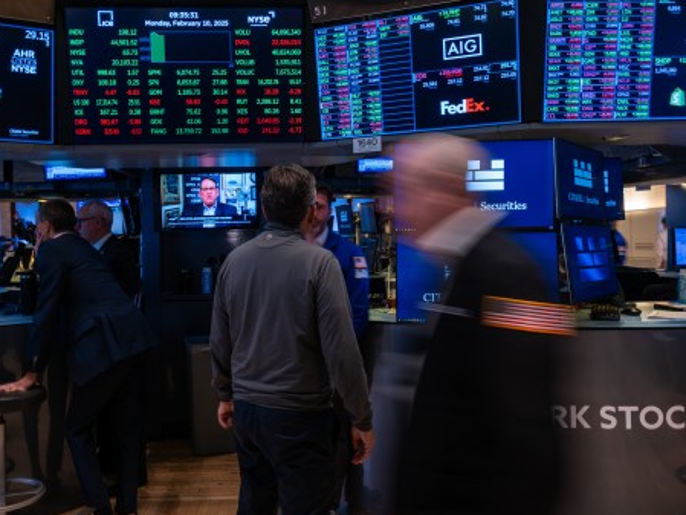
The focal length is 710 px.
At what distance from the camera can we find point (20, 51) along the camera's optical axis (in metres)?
3.79

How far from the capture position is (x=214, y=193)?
17.0 ft

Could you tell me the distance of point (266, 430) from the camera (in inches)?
87.3

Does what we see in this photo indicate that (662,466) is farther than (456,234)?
Yes

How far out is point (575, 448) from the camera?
3.45 meters

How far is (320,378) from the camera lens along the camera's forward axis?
7.35ft

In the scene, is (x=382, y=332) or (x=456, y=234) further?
(x=382, y=332)

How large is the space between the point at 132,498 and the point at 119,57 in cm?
239

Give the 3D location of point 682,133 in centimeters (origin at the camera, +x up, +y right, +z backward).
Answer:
(68, 184, -396)

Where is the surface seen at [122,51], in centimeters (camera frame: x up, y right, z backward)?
(116, -123, -391)

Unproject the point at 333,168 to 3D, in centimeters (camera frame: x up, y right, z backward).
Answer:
(80, -9, -643)

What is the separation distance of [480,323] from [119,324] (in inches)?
81.1

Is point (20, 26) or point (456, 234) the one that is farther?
point (20, 26)

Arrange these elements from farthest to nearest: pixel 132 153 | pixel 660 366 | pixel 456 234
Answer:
pixel 132 153 → pixel 660 366 → pixel 456 234

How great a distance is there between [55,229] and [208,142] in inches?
38.1

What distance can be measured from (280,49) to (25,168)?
296 centimetres

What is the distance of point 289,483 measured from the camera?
220 centimetres

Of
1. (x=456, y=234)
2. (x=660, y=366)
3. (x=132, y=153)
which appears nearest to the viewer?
(x=456, y=234)

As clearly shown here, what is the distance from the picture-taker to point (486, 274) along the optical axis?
78.9 inches

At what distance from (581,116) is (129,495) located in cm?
302

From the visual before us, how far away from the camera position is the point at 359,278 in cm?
344

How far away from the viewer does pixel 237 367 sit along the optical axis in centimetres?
232

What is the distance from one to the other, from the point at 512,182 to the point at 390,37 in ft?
3.31
